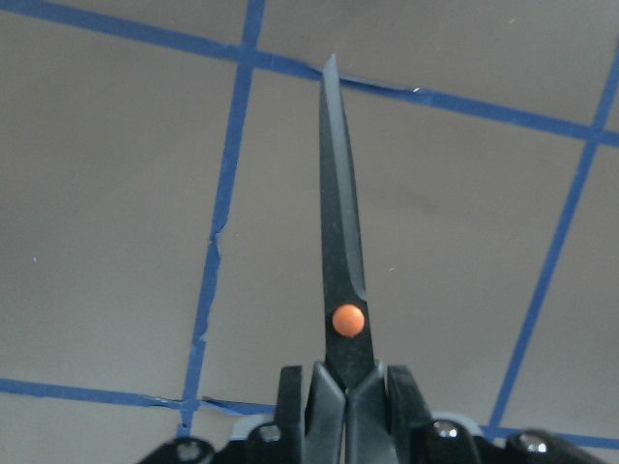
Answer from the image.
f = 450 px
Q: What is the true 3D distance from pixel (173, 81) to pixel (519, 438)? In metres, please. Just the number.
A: 0.251
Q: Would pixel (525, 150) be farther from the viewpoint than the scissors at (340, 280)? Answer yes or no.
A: yes
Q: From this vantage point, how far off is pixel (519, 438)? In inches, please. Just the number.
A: 4.3
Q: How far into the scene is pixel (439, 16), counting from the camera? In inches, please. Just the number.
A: 10.9
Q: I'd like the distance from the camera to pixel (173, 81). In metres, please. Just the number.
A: 0.268
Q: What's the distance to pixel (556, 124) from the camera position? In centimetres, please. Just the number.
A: 30.1
